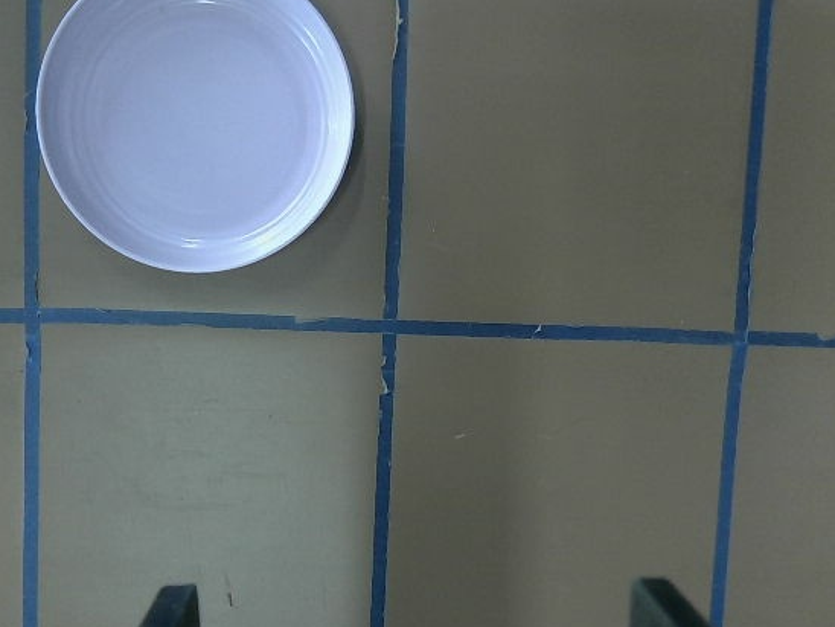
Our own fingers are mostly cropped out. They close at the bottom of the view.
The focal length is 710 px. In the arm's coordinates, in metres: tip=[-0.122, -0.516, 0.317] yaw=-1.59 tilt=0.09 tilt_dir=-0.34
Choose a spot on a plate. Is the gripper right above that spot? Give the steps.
Plate: pixel (197, 106)
Spot straight below the gripper: (365, 413)
Offset right in the picture: about -0.108 m
Offset up in the picture: about 0.209 m
Picture right, in the arm's axes = (cos(yaw), sin(yaw)) = (cos(-1.59), sin(-1.59)) = (-0.019, -1.000)
Picture up, in the arm's axes = (-sin(yaw), cos(yaw)) = (1.000, -0.019)
Move = offset right * picture right + offset up * picture up = -0.108 * (-0.019, -1.000) + 0.209 * (1.000, -0.019) = (0.211, 0.104) m
Goal = tip + move = (-0.122, -0.516) + (0.211, 0.104) = (0.089, -0.412) m
Length of the move = sqrt(0.211^2 + 0.104^2) = 0.235 m
Lined up (within 0.02 m)? 0.235 >= 0.02, so no
